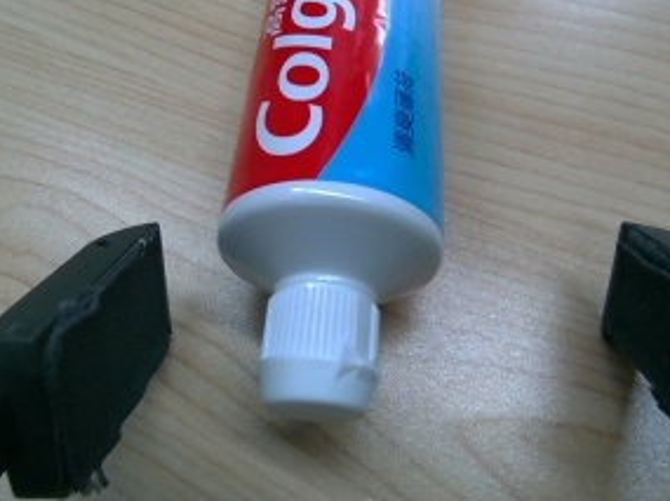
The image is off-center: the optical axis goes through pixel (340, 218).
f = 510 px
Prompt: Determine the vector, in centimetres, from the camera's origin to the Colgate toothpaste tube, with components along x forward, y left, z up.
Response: (7.3, 0.1, 0.1)

